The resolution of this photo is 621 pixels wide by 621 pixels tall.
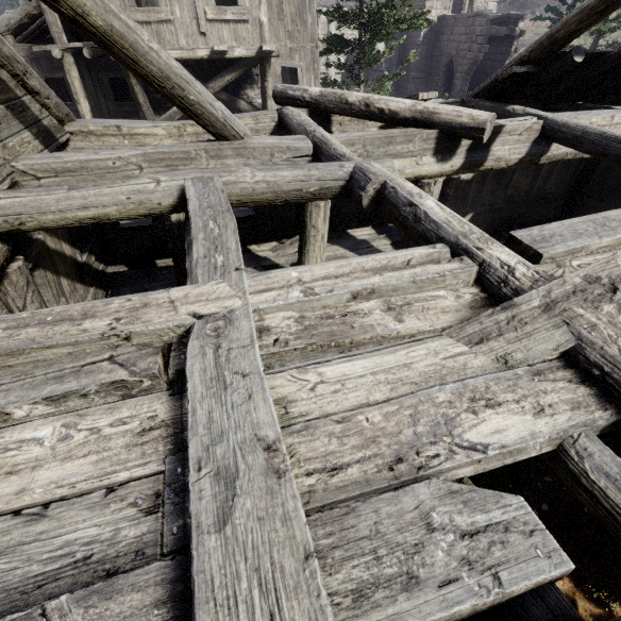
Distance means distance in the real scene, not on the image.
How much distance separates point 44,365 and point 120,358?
0.43 meters

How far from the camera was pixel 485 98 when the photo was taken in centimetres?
796

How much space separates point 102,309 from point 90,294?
5922 millimetres

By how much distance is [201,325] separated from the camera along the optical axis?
6.73 ft

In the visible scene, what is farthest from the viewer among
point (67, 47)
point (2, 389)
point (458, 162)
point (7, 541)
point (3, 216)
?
point (67, 47)

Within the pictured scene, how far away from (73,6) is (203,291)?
11.1 feet

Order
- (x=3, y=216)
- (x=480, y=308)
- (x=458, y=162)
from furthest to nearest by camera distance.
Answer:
(x=458, y=162)
(x=3, y=216)
(x=480, y=308)

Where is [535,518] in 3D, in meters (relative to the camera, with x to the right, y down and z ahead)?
(0.84, 0.78, 1.26)

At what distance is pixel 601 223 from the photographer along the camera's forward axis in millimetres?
2840

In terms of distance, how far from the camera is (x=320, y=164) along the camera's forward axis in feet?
13.7

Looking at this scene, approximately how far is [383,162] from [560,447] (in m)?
3.68

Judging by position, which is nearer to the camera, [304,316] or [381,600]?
[381,600]

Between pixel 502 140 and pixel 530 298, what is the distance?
5750 mm

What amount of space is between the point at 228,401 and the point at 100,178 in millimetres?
4726

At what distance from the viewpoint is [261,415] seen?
155 centimetres

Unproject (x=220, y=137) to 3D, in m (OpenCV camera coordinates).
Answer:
(-1.34, -2.60, 5.12)

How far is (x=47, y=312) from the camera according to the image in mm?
2149

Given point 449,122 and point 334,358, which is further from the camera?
point 449,122

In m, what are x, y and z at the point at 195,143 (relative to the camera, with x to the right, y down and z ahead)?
(-1.75, -2.54, 5.19)

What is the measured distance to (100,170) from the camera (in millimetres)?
4789

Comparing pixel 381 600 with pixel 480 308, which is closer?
pixel 381 600

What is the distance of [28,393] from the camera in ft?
5.78

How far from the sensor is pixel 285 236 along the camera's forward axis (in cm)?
921
